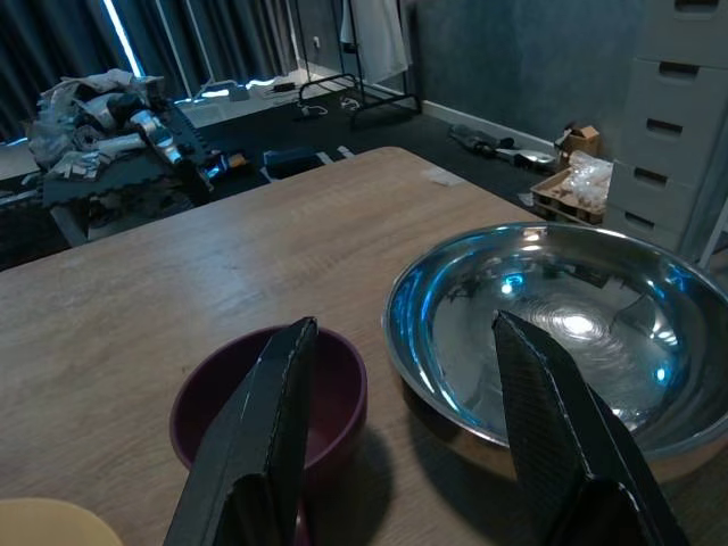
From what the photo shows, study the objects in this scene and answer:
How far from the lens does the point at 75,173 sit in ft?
4.803

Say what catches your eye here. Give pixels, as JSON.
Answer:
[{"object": "small dark red bowl", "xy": [340, 402]}]

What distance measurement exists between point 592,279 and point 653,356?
58 millimetres

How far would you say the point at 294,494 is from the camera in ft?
0.264

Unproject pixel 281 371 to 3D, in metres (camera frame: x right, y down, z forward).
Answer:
(-0.016, 0.017, 0.083)

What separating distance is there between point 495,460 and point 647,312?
0.132m

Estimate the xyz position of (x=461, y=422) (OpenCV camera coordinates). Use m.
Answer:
(0.042, 0.069, 0.217)

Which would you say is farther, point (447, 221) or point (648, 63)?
point (648, 63)

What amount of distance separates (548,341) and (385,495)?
0.189 m

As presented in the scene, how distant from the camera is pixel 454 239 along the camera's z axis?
0.306 metres

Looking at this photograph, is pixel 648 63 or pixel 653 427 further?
pixel 648 63

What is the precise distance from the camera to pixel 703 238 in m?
1.363

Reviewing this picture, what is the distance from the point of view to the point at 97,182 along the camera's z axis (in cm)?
145.8

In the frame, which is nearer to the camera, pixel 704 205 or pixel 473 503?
pixel 473 503

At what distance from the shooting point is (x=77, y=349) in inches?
15.18

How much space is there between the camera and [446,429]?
0.748 feet

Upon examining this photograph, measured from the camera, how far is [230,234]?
509 millimetres

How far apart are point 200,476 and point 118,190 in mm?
1612
